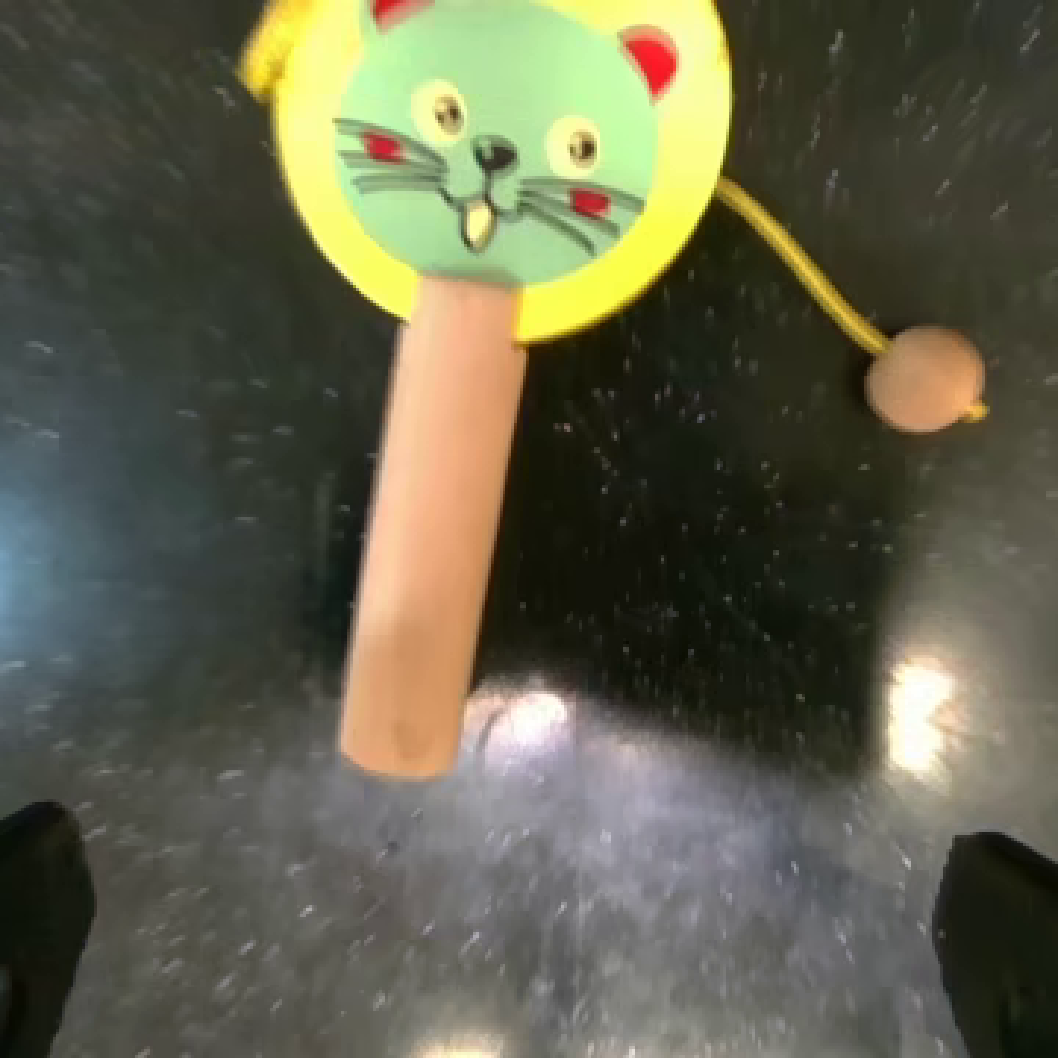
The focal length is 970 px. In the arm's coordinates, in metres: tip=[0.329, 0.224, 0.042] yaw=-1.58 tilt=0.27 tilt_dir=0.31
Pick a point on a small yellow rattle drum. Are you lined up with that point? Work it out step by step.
Small yellow rattle drum: pixel (501, 127)
Going straight down, the gripper lands at: (549, 709)
Gap right in the image ~ -0.007 m
Gap up in the image ~ 0.071 m
Image right, in the arm's axes = (cos(yaw), sin(yaw)) = (cos(-1.58), sin(-1.58)) = (-0.009, -1.000)
Image up, in the arm's axes = (-sin(yaw), cos(yaw)) = (1.000, -0.009)
Move = gap right * image right + gap up * image up = -0.007 * (-0.009, -1.000) + 0.071 * (1.000, -0.009) = (0.071, 0.006) m
Goal = tip + move = (0.329, 0.224) + (0.071, 0.006) = (0.400, 0.230) m
Length of the move = sqrt(0.071**2 + 0.006**2) = 0.071 m
Lined up (within 0.02 m)? 0.071 >= 0.02, so no
